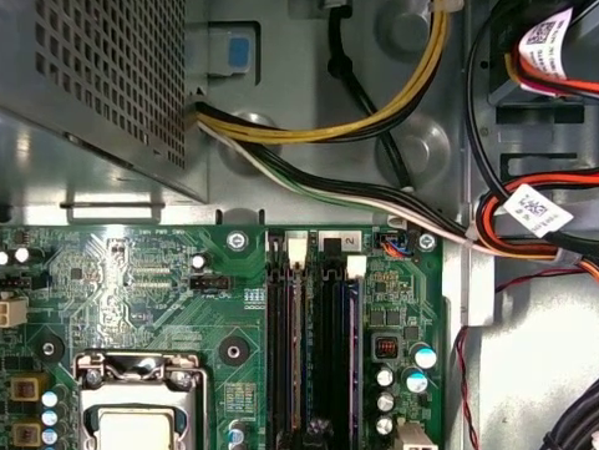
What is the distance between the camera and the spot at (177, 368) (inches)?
7.3 inches
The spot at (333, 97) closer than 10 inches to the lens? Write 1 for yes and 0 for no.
1
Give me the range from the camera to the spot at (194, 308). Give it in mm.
190 millimeters
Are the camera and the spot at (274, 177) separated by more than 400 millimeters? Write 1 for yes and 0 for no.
0
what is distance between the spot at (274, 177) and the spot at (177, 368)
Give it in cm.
8.2 centimeters
